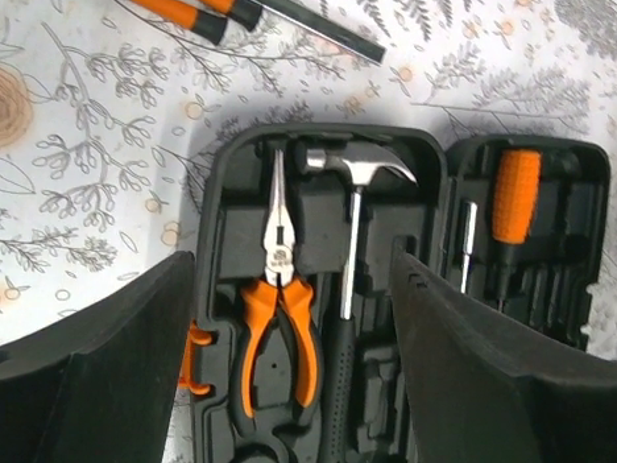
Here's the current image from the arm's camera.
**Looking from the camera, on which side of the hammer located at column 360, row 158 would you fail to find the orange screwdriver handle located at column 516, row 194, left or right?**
Left.

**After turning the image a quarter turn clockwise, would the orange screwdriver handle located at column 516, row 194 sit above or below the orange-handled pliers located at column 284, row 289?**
Below.

